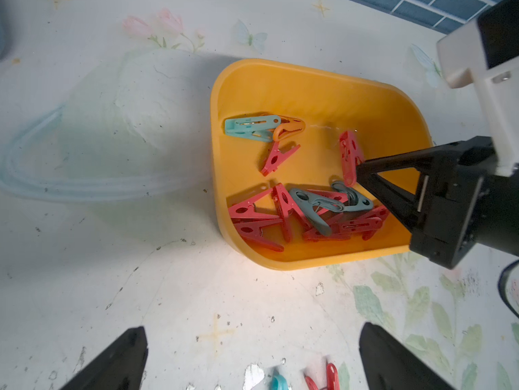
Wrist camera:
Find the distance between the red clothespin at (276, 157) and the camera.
24.4 centimetres.
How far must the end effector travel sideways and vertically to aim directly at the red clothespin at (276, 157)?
Right by 2.6 centimetres, then up by 1.4 centimetres.
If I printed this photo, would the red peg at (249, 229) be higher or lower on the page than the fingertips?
Higher.
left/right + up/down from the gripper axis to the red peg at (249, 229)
Left by 0.3 centimetres, then down by 3.6 centimetres.
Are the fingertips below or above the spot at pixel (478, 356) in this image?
Above.
